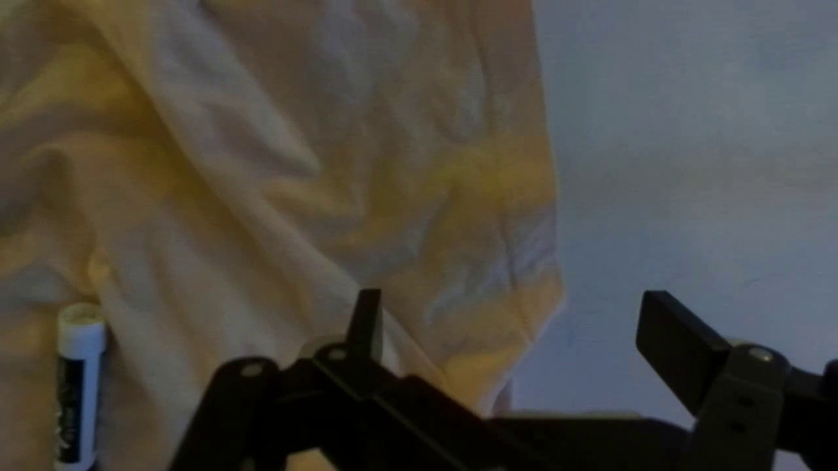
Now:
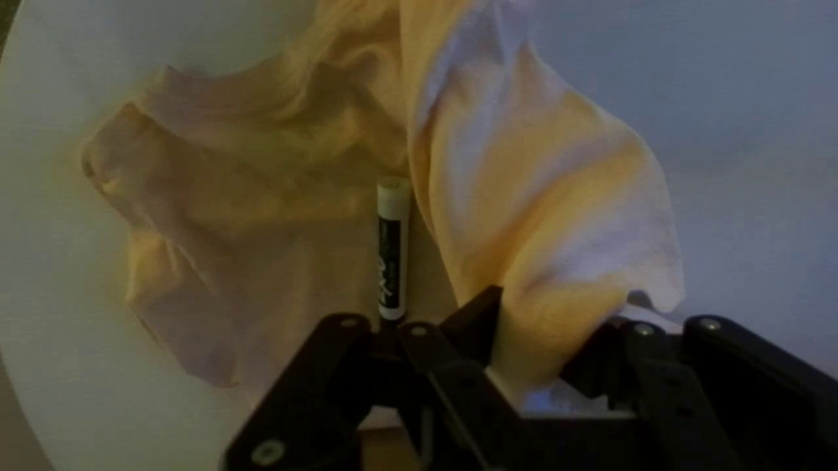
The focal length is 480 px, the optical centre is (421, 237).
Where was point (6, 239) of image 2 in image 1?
out of view
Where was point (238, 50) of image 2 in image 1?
out of view
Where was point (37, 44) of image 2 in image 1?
out of view
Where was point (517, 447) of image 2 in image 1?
on the gripper
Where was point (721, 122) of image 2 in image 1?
[463, 325]
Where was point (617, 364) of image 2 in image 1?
on the gripper
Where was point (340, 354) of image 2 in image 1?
on the gripper
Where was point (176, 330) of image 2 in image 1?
out of view
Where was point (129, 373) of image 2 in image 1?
out of view
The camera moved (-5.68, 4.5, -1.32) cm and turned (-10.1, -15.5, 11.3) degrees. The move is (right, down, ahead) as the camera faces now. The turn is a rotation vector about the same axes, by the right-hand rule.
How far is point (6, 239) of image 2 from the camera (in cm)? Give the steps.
Same point in image 1: out of view, so can't triangulate
Depth by eye ≈ 37.4 cm
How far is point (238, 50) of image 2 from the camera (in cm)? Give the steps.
Same point in image 1: out of view, so can't triangulate
Depth by eye ≈ 25.1 cm
